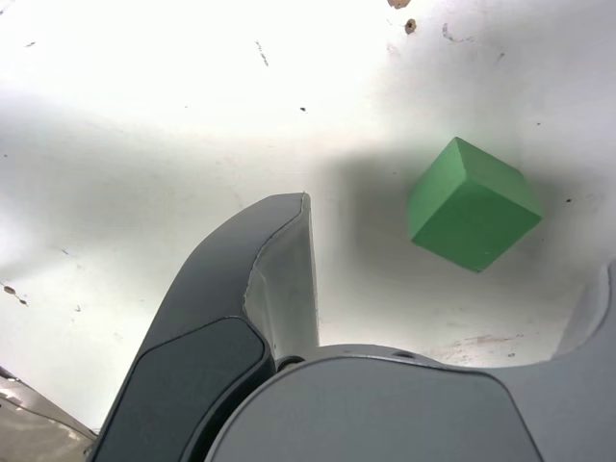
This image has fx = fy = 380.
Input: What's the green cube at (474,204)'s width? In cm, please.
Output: about 5.5 centimeters
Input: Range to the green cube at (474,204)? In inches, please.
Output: about 6.2 inches
